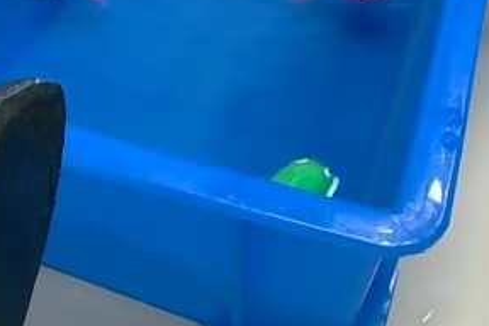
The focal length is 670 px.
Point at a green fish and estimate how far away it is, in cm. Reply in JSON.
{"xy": [306, 174], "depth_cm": 20.0}
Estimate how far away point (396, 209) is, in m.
0.127
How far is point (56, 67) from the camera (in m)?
0.241
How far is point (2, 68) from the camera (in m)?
0.240
